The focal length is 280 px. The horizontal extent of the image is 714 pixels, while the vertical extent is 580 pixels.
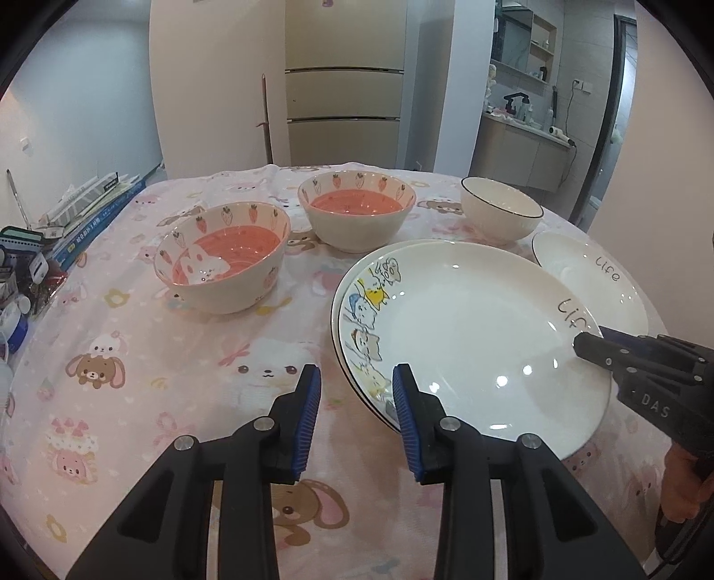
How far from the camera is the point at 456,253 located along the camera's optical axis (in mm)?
244

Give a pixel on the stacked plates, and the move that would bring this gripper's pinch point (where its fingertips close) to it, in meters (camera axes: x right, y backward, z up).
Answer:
(472, 330), offset (0.095, -0.079, 0.011)

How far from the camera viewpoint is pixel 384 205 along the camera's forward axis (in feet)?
1.018

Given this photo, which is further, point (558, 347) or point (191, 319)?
point (191, 319)

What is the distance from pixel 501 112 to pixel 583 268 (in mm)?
1618

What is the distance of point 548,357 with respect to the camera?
7.08 inches

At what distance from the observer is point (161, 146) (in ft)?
4.102

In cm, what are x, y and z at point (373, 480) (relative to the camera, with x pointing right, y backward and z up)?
(1.0, -13.7, -10.6)

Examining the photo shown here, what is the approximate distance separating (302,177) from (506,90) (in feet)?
6.376

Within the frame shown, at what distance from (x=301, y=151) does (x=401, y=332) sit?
120.1 cm

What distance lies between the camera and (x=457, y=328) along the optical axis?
0.210 m

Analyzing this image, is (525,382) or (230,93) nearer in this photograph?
(525,382)

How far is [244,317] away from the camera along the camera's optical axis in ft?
0.711

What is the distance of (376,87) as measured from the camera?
0.938m

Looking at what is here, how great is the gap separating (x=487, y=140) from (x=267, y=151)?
126.1cm

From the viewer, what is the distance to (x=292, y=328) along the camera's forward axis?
0.692 feet

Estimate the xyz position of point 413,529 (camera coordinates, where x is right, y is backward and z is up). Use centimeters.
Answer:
(3.2, -11.3, -13.0)
